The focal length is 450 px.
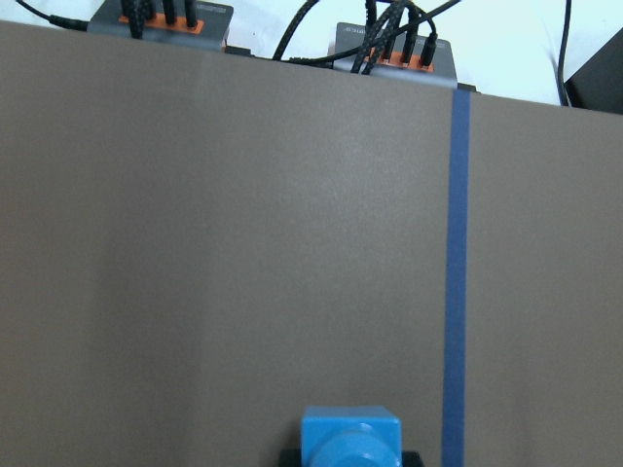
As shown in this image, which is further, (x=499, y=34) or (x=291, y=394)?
(x=499, y=34)

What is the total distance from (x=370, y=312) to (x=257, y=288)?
53 mm

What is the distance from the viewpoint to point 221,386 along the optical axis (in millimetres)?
190

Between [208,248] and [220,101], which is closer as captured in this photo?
[208,248]

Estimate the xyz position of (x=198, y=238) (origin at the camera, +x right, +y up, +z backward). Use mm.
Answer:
(-53, -3, -208)

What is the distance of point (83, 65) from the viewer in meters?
0.228

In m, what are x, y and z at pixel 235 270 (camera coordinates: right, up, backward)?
(-0.035, -0.018, -0.206)

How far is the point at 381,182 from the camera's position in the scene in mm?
227

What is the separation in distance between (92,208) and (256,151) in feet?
0.265

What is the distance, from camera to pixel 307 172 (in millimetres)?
224

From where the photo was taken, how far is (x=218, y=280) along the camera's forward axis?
0.203m

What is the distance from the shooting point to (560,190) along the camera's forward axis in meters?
0.238

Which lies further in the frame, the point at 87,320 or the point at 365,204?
the point at 365,204

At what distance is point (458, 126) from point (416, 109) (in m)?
0.024

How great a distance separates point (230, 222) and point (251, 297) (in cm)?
3.7

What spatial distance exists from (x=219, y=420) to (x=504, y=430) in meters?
0.124

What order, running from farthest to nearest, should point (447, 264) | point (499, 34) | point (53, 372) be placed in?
point (499, 34)
point (447, 264)
point (53, 372)

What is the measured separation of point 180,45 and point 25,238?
0.613 ft

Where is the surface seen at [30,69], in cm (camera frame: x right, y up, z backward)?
(-14.1, 8.1, -22.4)

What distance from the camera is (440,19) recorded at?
0.401 meters

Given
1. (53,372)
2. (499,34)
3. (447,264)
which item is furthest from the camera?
(499,34)

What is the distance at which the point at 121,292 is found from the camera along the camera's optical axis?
0.647 feet

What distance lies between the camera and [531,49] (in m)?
0.404
